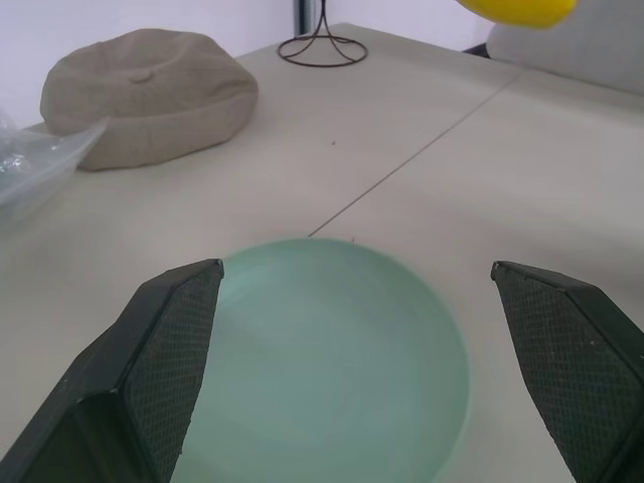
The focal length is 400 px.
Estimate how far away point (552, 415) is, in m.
0.078
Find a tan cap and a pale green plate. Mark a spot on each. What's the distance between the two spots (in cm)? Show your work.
Tan cap: at (152, 95), depth ≈ 43.9 cm
Pale green plate: at (332, 363), depth ≈ 24.6 cm
Gap in the image plane ≈ 31.1 cm
Depth gap = 43.9 - 24.6 = 19.3 cm
Total distance = √(gap in the image plane² + depth gap²) = √(31.1² + 19.3²) = 36.6 cm
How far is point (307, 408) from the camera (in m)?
0.225
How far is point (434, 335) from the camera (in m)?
0.258
